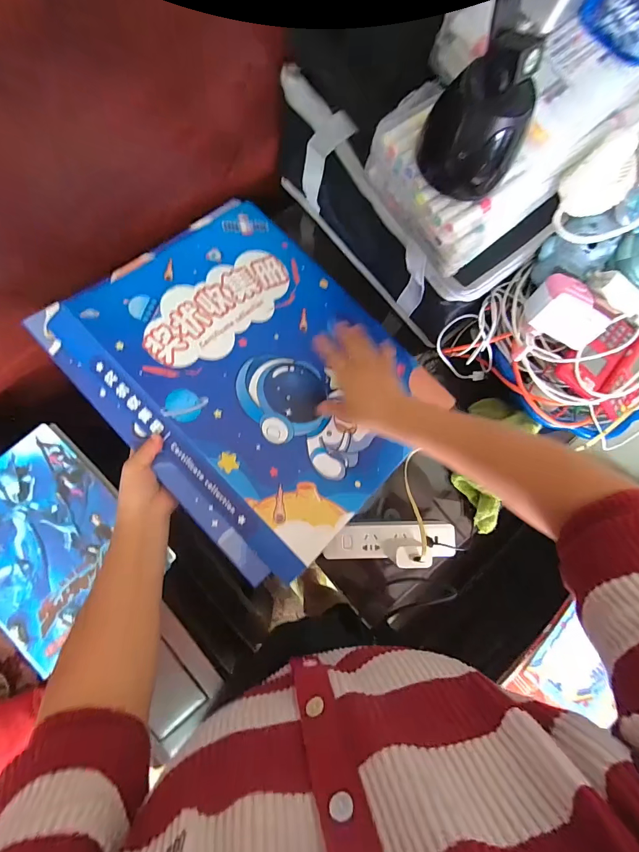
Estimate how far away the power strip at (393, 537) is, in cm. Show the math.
Opposite edges: (327, 545), (455, 542)
Physical size ≈ 18.0 cm
Apparent size = √((455 - 327)² + (545 - 542)²) = 128 px
Focal length ≈ 380 px
Depth = focal length · physical size / apparent size = 380 · 18.0 / 128 = 53.4 cm
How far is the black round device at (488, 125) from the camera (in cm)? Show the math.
Opposite edges: (514, 29), (447, 197)
Physical size ≈ 15.3 cm
Apparent size = √((514 - 447)² + (197 - 29)²) = 181 px
Depth = focal length · physical size / apparent size = 380 · 15.3 / 181 = 32.1 cm
